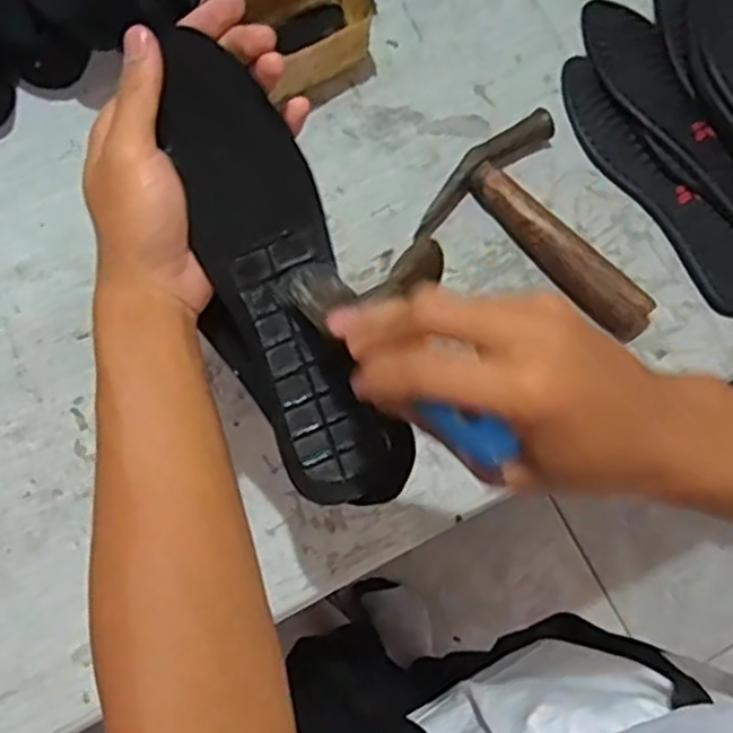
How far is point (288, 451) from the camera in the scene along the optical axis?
39.5 cm

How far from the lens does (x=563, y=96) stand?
25.32 inches

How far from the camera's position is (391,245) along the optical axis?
60.0 cm

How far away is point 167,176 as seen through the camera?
0.33 meters

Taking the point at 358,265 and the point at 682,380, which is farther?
the point at 358,265

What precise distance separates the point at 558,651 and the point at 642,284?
0.29 m

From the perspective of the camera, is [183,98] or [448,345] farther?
[183,98]

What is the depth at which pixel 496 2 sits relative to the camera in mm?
670

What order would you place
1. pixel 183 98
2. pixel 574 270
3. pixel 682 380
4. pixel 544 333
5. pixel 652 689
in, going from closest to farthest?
pixel 544 333
pixel 682 380
pixel 183 98
pixel 652 689
pixel 574 270

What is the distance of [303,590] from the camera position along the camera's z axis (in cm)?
52.5

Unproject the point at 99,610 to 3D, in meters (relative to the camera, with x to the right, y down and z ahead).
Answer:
(-0.104, 0.095, 0.285)

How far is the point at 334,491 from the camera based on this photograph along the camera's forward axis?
0.40 meters

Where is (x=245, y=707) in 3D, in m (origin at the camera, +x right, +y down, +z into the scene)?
(-0.046, 0.128, 0.277)

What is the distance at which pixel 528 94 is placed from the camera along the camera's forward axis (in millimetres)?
644

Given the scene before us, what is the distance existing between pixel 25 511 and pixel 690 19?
2.074ft

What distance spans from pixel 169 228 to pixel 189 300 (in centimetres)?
3.6

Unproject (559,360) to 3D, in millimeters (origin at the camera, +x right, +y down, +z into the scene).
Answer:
(67, -1, 278)

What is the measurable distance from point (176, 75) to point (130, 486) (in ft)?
0.61

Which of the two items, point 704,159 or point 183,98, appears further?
point 704,159

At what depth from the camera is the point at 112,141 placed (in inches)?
12.94

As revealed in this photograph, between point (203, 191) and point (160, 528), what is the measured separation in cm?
16.4

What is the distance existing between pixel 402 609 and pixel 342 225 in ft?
2.67

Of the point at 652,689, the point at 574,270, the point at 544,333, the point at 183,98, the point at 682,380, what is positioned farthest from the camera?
the point at 574,270
